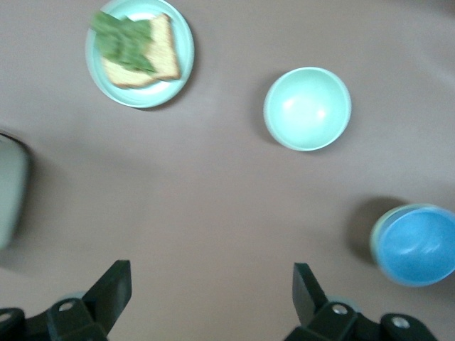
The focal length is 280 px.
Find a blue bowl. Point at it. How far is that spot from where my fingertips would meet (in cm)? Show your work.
Where the fingertips would meet: pixel (212, 277), depth ≈ 16.4 cm
Blue bowl: pixel (418, 246), depth ≈ 48.2 cm
Ahead = object depth − fingertip depth = 48.2 − 16.4 = 31.8 cm
Right of the fingertips ≈ 34.3 cm
Down from the fingertips ≈ 6.6 cm
Total distance = √(ahead² + right² + down²) = √(31.8² + 34.3² + 6.6²) = 47.2 cm
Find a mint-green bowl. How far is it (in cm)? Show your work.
Location: (307, 107)
Opposite edges: (263, 109), (351, 109)
Size in pixels = 351 − 263 = 88 px
True size ≈ 14.2 cm
Distance = focal length × true size ÷ size in pixels = 280 × 14.2 ÷ 88 = 45.2 cm
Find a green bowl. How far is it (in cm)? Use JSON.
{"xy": [374, 240], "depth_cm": 47.1}
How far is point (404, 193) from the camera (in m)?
0.50
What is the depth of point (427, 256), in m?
0.47
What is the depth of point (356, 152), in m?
0.50
